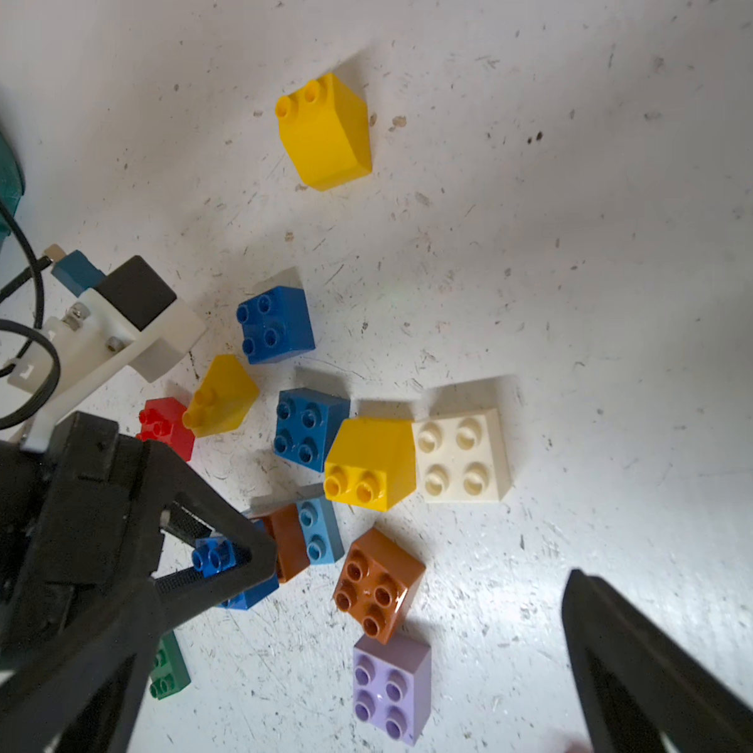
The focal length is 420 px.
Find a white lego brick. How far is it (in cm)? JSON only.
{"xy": [458, 443], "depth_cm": 16.4}
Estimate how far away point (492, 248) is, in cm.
17.7
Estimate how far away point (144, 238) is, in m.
0.303
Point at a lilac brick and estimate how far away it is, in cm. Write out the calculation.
Position in the image: (391, 678)
Opposite edges: (353, 690), (430, 690)
Apparent size = 430 - 353 = 77 px
Real size ≈ 3.6 cm
Depth = focal length * real size / apparent size = 420 * 3.6 / 77 = 19.6 cm
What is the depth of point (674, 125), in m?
0.144
